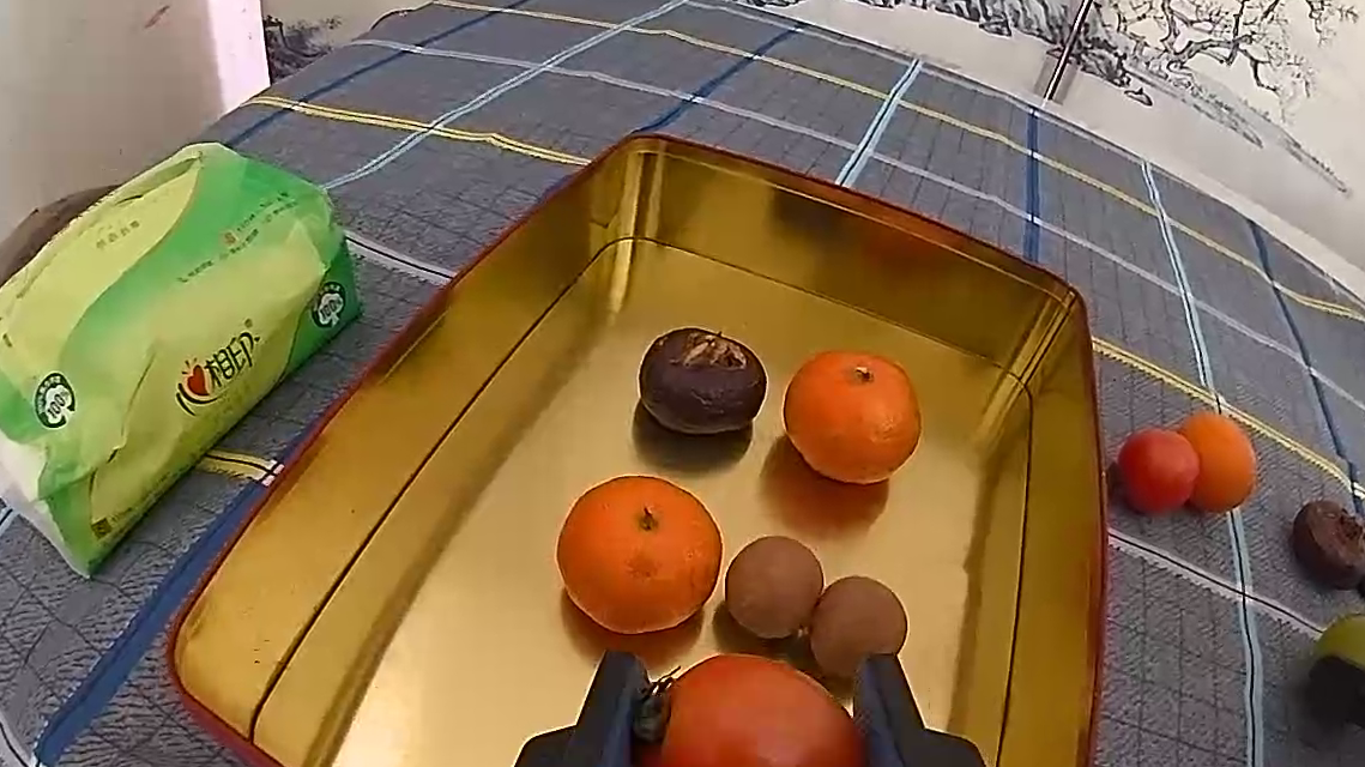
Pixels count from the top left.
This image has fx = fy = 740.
Suppose the dark fruit at (700, 382) stays put and the green fruit at (1353, 636) gets nudged away from it. Seen from the camera, does the green fruit at (1353, 636) slide right or left?

Right

If I'm facing the camera, should I look to my left or right of the green fruit at (1353, 636) to find the dark fruit at (700, 382)?

Right

Viewing this photo on a small screen that starts at the top and scrolls down, which of the dark fruit at (700, 382) or the green fruit at (1353, 636) comes into view last?

The green fruit

In a nearest-first ordering of the green fruit at (1353, 636) and the red tomato at (760, 761) by distance from the camera, would placing the red tomato at (760, 761) first be correct or wrong?

Correct

